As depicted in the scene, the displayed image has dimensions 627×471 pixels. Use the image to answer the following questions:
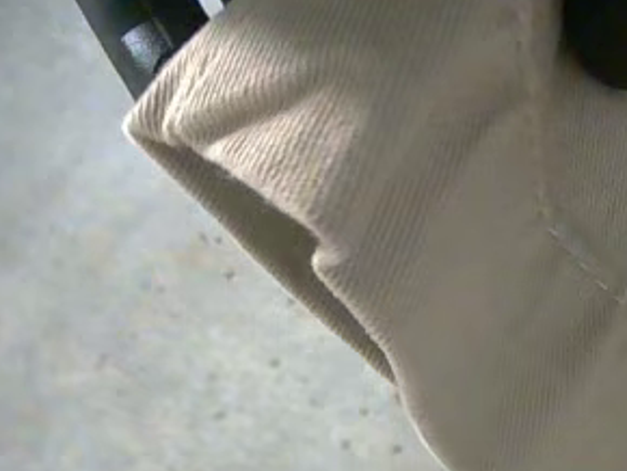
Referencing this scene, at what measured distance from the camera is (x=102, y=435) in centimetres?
78.0

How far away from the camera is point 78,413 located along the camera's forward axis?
806 millimetres

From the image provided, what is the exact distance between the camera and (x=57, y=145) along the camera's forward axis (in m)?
0.99

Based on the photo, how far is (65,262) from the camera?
901 millimetres

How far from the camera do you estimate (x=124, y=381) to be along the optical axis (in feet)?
2.60

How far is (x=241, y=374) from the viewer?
28.57 inches

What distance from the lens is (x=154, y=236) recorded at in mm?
850

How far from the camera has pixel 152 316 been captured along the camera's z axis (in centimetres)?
80.6

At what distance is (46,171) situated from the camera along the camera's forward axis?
3.229 feet
